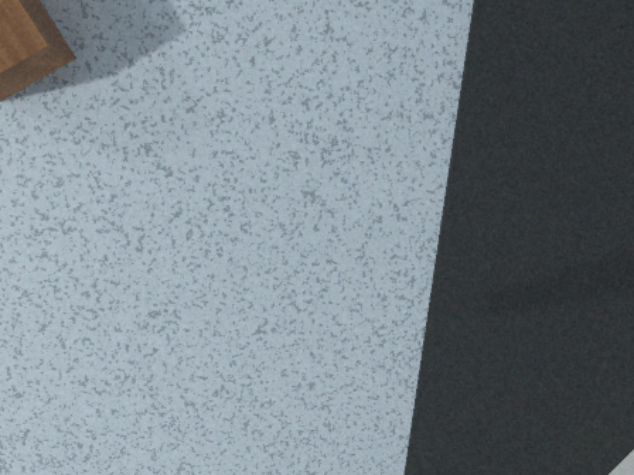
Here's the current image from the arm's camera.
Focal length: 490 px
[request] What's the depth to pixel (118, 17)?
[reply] Roughly 13.5 centimeters.
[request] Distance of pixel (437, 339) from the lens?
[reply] Roughly 17.4 centimeters.
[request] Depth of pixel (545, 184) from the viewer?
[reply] Roughly 16.8 centimeters.
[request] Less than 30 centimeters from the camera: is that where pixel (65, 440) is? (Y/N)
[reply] Y.
